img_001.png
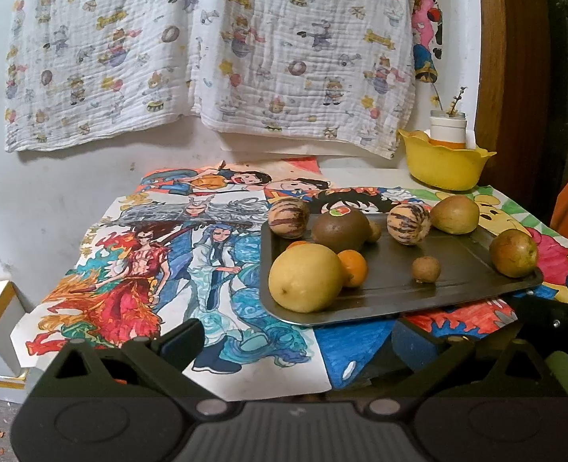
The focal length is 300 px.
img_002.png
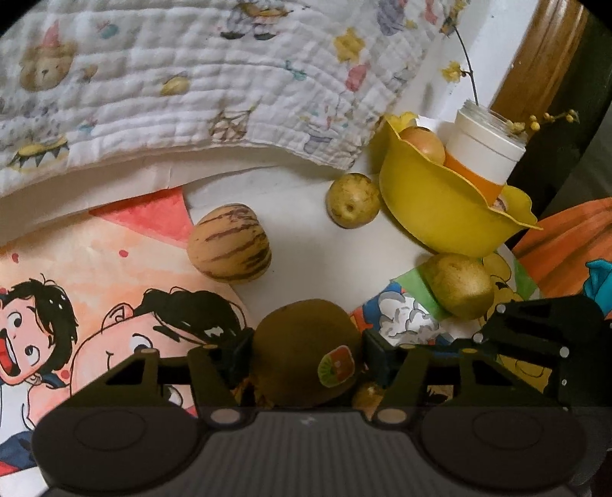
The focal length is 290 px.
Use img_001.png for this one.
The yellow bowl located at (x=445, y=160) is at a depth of 0.493 meters.
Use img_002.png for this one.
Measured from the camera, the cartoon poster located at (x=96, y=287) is 0.150 meters away.
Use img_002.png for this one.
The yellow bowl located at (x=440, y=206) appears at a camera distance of 0.239 meters.
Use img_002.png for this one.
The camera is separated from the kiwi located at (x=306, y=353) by 0.123 meters.
